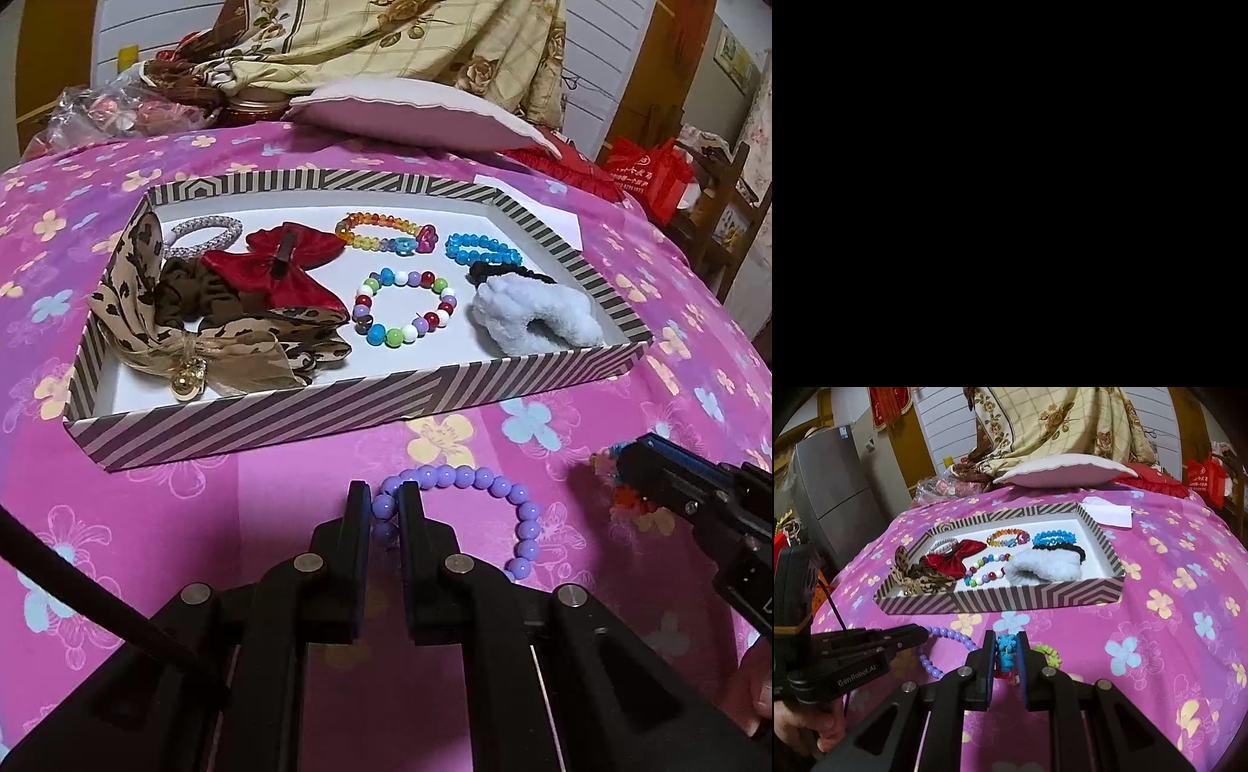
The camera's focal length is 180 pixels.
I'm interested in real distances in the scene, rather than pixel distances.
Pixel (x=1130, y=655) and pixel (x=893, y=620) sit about 30 centimeters from each other.
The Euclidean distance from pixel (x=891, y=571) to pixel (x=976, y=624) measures 18 centimeters.
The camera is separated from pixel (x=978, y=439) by 74 centimeters.
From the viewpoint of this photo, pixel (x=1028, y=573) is 20 centimeters away.
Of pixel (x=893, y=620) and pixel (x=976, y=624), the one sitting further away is pixel (x=893, y=620).
